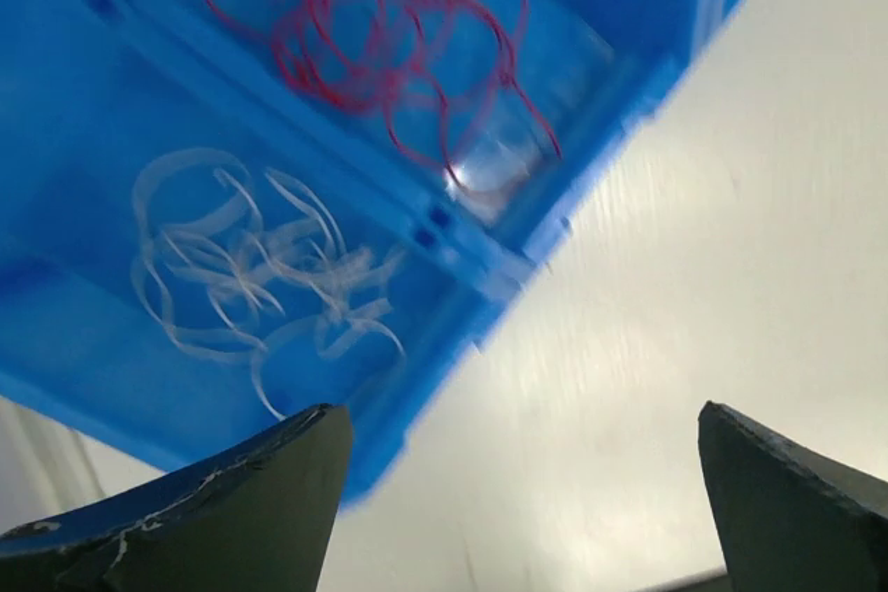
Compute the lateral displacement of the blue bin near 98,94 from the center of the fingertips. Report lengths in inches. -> Left by 8.3 inches
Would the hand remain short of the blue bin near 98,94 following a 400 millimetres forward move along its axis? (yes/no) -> No
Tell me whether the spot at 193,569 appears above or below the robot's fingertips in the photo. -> Below
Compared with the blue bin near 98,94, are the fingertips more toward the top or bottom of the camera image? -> Bottom
